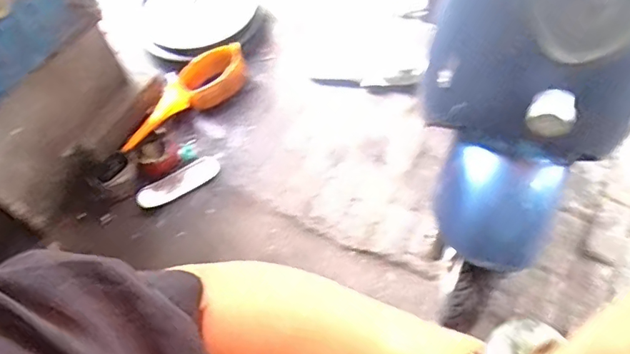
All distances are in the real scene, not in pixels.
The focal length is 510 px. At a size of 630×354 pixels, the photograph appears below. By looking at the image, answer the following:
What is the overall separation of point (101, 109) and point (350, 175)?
73.0 cm

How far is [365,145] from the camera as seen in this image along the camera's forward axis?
5.093 ft

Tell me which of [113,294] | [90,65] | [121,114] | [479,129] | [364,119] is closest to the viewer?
[113,294]

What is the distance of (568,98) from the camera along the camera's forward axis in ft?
2.535

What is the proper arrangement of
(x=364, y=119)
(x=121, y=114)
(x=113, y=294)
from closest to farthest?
(x=113, y=294), (x=121, y=114), (x=364, y=119)

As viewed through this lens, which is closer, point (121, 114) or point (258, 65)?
point (121, 114)

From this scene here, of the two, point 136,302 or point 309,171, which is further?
point 309,171

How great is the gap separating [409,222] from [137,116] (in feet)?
2.793

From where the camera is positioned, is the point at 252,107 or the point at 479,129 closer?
the point at 479,129

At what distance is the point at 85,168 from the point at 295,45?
76.9 cm

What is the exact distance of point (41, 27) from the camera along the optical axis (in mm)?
1099

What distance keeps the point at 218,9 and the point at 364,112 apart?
0.642 metres

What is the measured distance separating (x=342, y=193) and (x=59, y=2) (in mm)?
863

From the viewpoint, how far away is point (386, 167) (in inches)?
59.37

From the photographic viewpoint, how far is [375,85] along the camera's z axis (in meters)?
1.634

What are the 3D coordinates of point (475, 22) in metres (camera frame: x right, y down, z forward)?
(0.261, -0.251, 0.823)

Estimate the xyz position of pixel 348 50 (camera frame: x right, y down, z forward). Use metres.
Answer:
(0.112, -0.429, 1.714)

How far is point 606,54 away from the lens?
72.3 centimetres

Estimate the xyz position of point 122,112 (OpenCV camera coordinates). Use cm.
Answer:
(-54.5, -18.3, 143.4)

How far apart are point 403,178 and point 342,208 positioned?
202mm

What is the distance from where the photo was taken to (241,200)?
1509mm

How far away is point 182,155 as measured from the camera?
152.4 cm

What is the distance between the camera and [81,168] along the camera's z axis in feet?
4.560
